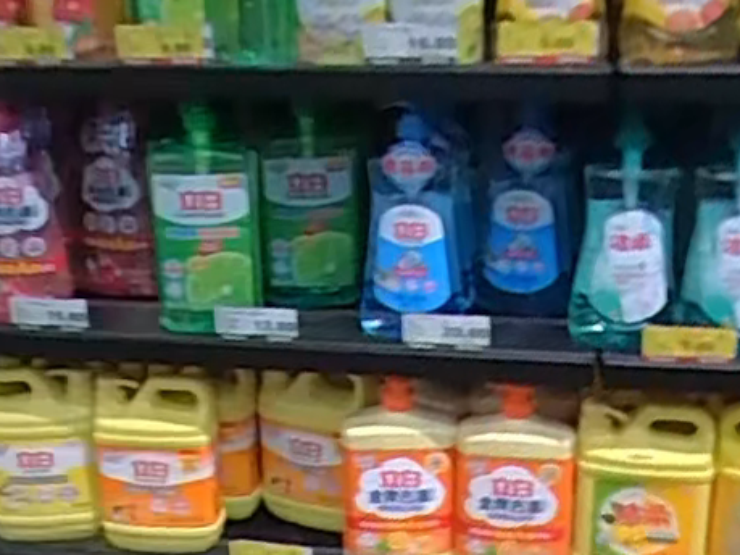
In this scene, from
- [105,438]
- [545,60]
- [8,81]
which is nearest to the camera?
[545,60]

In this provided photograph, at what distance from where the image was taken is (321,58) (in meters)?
0.945

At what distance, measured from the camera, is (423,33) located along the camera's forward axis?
2.950 feet

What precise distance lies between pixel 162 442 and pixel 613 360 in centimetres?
54.4

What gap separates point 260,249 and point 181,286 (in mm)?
97

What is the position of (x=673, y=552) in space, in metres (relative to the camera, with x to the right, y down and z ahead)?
(0.346, 0.313, 1.137)

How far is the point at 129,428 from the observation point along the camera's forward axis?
1.210 m

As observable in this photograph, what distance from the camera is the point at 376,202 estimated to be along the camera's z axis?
1.074 metres

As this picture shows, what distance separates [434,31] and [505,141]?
190mm

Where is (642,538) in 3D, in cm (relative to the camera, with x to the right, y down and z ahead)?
(31.0, 29.6, 113.4)

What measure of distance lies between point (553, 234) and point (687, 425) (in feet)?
0.844

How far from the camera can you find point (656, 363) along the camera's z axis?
1069 mm

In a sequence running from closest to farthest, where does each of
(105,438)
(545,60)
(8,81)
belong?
(545,60), (8,81), (105,438)

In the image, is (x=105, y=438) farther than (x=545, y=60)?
Yes

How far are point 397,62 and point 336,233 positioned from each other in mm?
271

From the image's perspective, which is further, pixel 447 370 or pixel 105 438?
pixel 105 438

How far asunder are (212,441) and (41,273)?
0.915 feet

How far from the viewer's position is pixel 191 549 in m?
1.281

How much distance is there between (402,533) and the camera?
118.2 centimetres

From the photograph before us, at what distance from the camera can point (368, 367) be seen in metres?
1.076

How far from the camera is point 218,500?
1.288 metres

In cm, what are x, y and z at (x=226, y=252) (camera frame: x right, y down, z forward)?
(-15.7, -2.7, 109.8)

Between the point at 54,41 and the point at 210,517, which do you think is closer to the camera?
the point at 54,41
